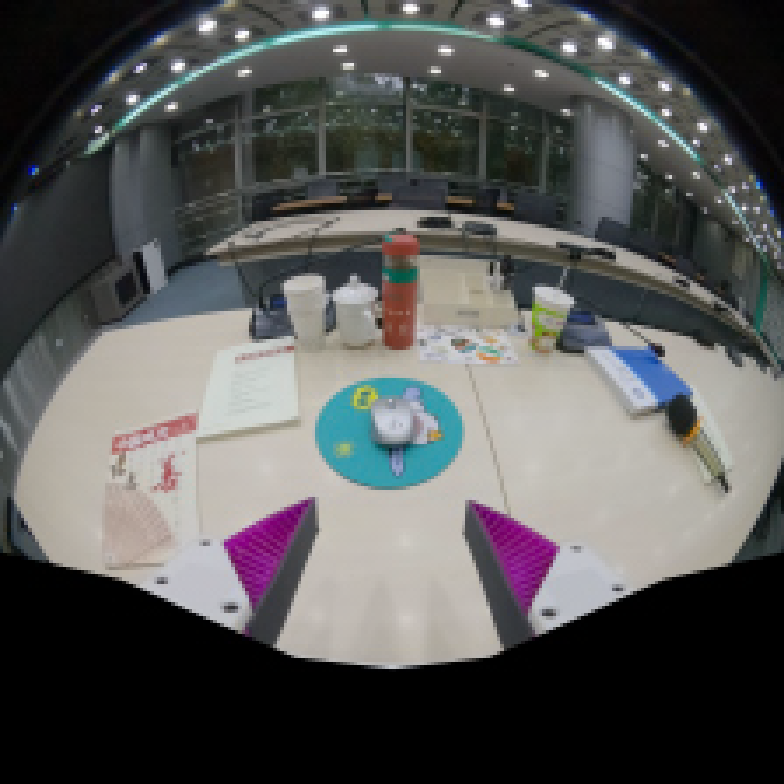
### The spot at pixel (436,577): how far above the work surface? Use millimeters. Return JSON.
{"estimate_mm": 0}

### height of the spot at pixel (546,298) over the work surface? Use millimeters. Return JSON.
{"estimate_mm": 132}

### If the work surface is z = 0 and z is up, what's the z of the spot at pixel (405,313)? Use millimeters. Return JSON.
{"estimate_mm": 81}

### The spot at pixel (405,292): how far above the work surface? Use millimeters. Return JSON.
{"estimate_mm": 124}

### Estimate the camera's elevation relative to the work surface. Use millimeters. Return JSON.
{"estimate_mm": 347}

